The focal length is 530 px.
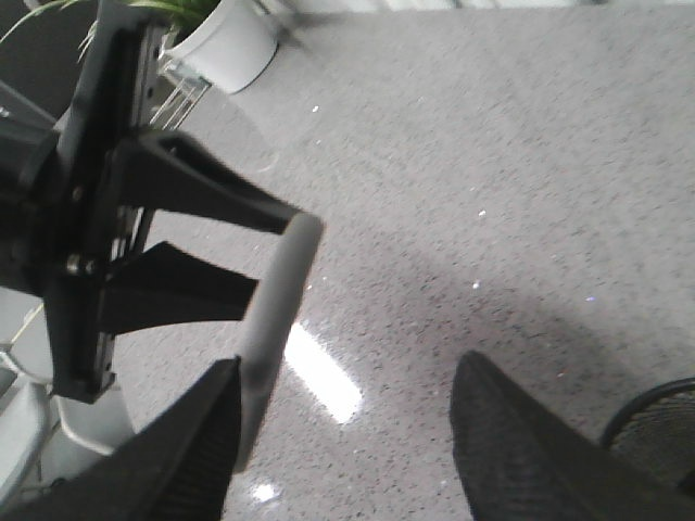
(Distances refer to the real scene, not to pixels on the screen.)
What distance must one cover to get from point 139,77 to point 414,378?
0.952ft

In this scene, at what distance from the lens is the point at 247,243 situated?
0.668 m

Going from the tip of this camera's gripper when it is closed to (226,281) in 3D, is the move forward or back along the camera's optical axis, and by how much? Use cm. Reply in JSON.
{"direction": "forward", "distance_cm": 9.9}

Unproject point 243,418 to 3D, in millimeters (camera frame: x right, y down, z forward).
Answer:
(-23, 37, 115)

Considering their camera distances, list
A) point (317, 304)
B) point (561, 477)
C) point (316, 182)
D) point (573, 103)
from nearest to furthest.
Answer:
point (561, 477)
point (573, 103)
point (317, 304)
point (316, 182)

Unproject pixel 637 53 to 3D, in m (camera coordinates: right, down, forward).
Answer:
(0.232, -0.159, 0.435)

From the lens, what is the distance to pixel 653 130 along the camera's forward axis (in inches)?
15.28

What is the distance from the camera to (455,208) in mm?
471

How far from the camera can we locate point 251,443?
4.98 inches

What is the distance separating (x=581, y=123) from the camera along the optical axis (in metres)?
0.434

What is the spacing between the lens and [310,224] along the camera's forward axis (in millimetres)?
179

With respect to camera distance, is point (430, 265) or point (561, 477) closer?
point (561, 477)

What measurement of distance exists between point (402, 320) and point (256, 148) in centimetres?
46.3

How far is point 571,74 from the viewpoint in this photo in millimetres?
471

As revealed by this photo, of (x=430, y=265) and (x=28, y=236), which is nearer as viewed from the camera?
(x=28, y=236)

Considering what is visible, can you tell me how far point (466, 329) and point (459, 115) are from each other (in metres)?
0.243

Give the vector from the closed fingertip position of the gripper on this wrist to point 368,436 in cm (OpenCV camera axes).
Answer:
(1.2, 10.8, 28.1)

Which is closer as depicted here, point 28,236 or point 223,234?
point 28,236

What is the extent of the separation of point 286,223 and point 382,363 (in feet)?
0.851

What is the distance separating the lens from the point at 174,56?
896 mm

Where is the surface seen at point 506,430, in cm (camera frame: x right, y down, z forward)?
(2.4, 2.8, 8.3)

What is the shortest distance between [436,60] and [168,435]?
0.610 metres

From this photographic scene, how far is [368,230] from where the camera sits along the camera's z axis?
20.87 inches

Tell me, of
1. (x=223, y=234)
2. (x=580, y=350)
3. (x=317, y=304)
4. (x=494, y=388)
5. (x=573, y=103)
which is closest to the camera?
(x=494, y=388)

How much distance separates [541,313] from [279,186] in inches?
16.46

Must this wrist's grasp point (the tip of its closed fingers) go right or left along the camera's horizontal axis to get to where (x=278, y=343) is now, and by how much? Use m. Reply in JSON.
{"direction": "left", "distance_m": 0.021}

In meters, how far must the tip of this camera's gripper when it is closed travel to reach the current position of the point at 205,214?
0.103
